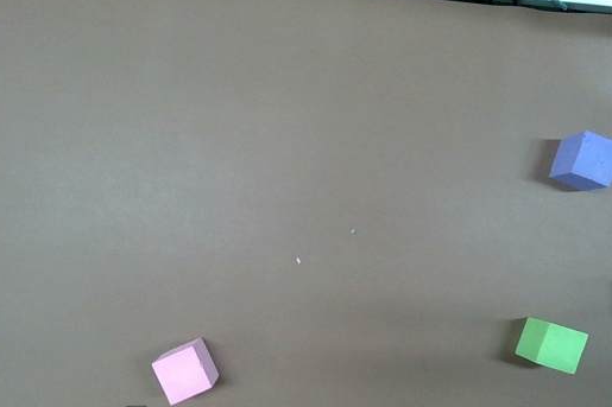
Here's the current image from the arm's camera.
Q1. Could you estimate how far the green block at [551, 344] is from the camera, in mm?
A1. 635

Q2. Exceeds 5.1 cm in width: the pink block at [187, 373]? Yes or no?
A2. Yes.

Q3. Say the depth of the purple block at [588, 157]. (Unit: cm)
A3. 62.9

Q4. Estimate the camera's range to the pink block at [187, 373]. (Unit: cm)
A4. 61.2

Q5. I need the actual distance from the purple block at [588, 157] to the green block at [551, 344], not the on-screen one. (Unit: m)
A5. 0.264

